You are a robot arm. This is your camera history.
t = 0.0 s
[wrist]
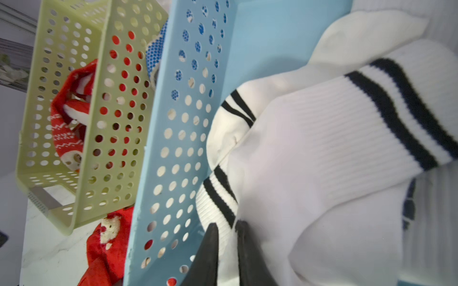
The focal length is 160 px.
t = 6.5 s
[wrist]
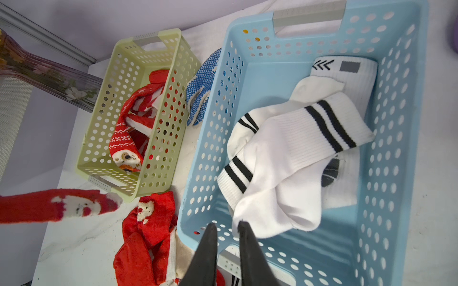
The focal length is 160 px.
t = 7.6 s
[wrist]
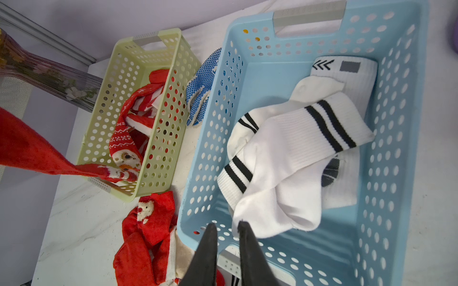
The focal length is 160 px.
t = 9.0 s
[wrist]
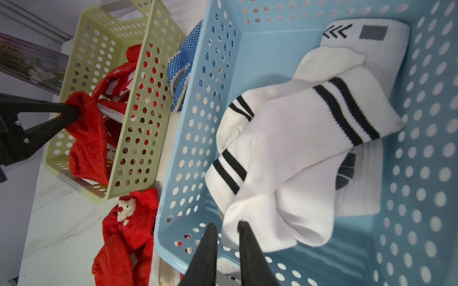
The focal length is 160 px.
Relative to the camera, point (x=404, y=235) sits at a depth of 121 millimetres.
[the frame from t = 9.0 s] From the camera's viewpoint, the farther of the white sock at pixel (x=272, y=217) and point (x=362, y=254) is point (x=362, y=254).
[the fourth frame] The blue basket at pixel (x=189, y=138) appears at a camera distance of 184 millimetres.
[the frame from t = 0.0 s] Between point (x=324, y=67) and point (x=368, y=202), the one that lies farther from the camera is point (x=324, y=67).
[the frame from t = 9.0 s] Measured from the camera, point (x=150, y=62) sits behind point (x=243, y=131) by 73 millimetres.
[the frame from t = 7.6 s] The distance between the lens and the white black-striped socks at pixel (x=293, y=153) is 195 millimetres.
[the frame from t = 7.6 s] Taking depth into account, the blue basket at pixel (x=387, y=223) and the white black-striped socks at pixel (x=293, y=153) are 98 millimetres apart.
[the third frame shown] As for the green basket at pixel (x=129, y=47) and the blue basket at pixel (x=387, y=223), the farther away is the green basket.
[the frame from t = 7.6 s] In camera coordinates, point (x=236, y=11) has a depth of 354 millimetres.
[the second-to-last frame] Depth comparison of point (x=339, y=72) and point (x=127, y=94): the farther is point (x=127, y=94).
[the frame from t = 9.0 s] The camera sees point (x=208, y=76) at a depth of 194 millimetres.
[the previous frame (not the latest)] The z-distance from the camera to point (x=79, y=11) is 432 millimetres.
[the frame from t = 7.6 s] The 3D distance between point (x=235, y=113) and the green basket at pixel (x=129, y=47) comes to 301 millimetres.
